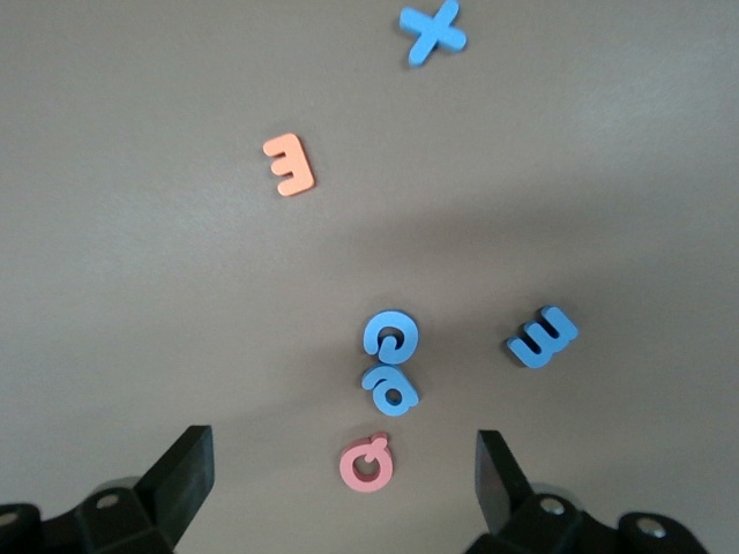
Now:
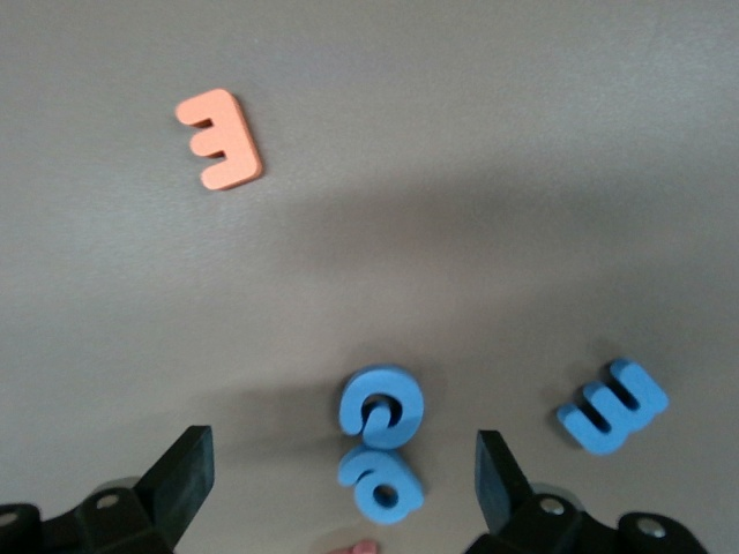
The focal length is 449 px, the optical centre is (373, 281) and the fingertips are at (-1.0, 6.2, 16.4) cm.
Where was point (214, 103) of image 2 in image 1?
[286, 142]
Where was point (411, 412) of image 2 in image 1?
[410, 340]
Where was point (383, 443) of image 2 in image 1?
[392, 360]
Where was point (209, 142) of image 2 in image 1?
[283, 166]
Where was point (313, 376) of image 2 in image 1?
[345, 317]
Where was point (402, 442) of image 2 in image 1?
[404, 360]
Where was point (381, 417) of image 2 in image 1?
[390, 343]
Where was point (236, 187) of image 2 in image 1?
[298, 194]
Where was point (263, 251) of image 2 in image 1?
[314, 235]
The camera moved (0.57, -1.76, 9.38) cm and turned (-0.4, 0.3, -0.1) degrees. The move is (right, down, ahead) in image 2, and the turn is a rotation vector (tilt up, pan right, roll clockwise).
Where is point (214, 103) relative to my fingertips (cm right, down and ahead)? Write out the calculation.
In image 1: (286, 142)
Lens distortion: small
Corrected for the turn = (286, 142) rotated by (0.4, -0.3, 0.1) degrees = (284, 138)
Disparity in x = 284 - 214 = 70 px
Pixels from centre = 284 - 373 = -89 px
Depth = (focal length × move right - pixels from centre × move ahead) / disparity = (449 × 0.57 - (-89) × 9.38) / 70 = (255.93 - (-834.82)) / 70 = 1090.75 / 70 = 15.6 cm
Right of the camera = (x - centre x) × depth / focal length = (214 - 373) × 15.6 / 449 = -5.5 cm
Down from the camera = (y - centre y) × depth / focal length = (103 - 281) × 15.6 / 449 = -6.2 cm
Offset = (right, down, depth) - fingertips = (-5.5, -6.2, 15.6) - (-1.0, 6.2, 16.4) = (-4.5, -12.4, -0.8) cm
Between the fingers? no
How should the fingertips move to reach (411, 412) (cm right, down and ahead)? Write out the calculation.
In image 1: (410, 340)
Lens distortion: small
Corrected for the turn = (410, 340) rotated by (0.4, -0.3, 0.1) degrees = (408, 337)
Disparity in y = 337 - 412 = -75 px
Pixels from centre = 337 - 281 = 56 px
Depth = (focal length × move down - pixels from centre × move ahead) / disparity = (449 × (-1.76) - 56 × 9.38) / (-75) = (-790.24 - 525.28) / (-75) = -1315.52 / (-75) = 17.5 cm
Right of the camera = (x - centre x) × depth / focal length = (411 - 373) × 17.5 / 449 = 1.5 cm
Down from the camera = (y - centre y) × depth / focal length = (412 - 281) × 17.5 / 449 = 5.1 cm
Offset = (right, down, depth) - fingertips = (1.5, 5.1, 17.5) - (-1.0, 6.2, 16.4) = (2.5, -1.1, 1.1) cm
Between the fingers? maybe
